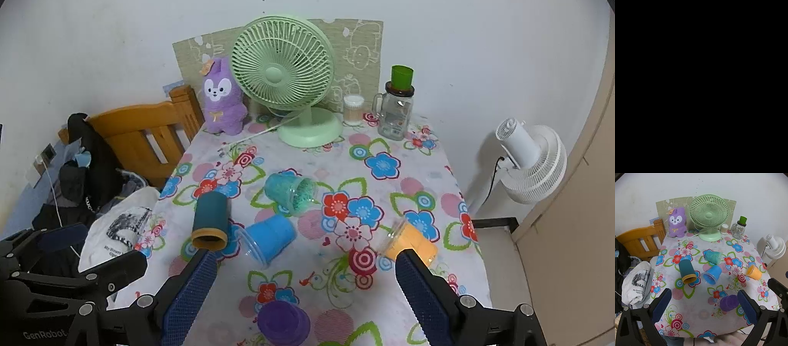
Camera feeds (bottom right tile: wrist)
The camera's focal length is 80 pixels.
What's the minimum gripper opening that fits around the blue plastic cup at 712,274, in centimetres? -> about 6.2 cm
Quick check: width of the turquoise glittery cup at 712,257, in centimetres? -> about 8.5 cm
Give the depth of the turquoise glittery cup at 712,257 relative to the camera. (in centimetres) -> about 41.2 cm
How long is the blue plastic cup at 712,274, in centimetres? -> about 9.3 cm
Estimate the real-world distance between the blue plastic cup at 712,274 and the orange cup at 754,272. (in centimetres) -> about 22.4 cm
